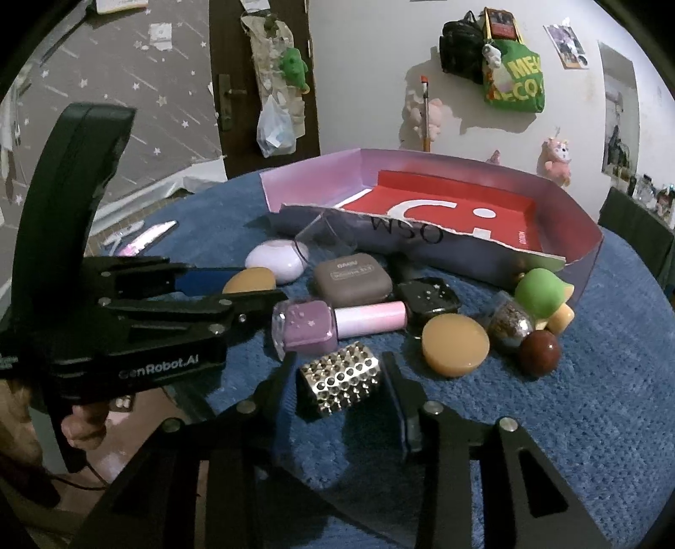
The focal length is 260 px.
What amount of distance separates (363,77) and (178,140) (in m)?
1.098

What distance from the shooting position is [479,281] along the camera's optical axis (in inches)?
7.23

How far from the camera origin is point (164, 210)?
48.1cm

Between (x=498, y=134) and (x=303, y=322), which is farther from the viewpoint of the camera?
(x=498, y=134)

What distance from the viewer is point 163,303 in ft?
0.317

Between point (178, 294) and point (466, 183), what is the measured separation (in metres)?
0.386

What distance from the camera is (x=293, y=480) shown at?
89 mm

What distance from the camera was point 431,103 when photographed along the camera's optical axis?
1.000 metres

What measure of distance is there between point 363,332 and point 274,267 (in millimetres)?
88

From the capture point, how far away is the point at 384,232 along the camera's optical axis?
0.201 m

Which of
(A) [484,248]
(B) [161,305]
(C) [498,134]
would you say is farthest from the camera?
(C) [498,134]

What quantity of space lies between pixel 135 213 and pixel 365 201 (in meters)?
0.690

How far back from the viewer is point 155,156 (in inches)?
22.25

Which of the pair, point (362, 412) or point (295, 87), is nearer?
point (362, 412)

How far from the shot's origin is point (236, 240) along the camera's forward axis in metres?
0.283

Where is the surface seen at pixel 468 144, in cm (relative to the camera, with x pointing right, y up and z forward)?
(70.2, 80.2, 109.6)

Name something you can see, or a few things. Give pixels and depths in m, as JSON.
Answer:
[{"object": "glitter jar", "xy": [508, 321], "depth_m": 0.123}, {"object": "dark red ball", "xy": [540, 353], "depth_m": 0.105}, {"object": "studded gold cylinder", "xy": [340, 379], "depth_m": 0.107}]

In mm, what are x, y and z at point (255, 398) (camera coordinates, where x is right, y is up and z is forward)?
(-29, -37, 83)
